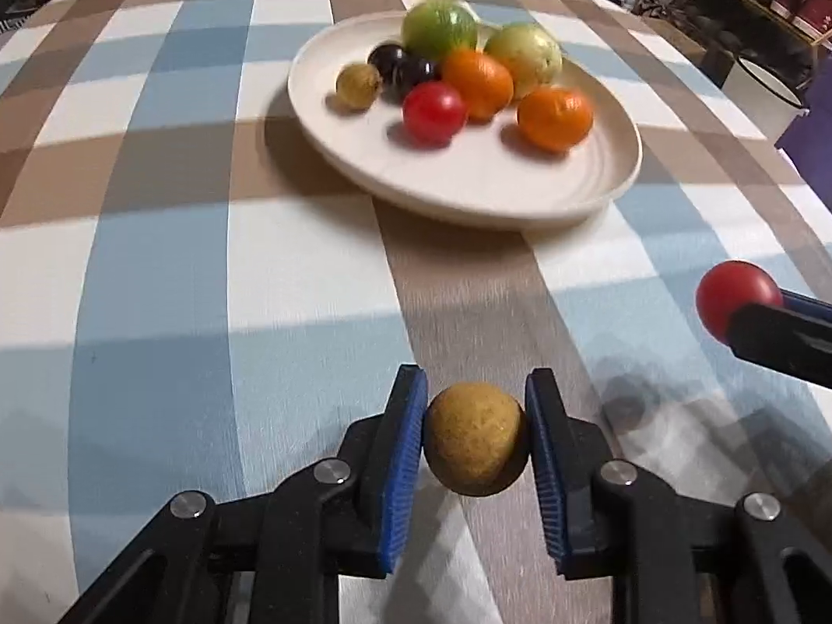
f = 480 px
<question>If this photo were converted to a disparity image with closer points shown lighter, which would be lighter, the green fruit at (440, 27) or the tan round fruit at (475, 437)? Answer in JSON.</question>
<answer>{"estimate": "the tan round fruit"}</answer>
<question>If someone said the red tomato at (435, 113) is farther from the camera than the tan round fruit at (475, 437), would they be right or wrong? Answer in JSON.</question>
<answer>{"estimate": "right"}</answer>
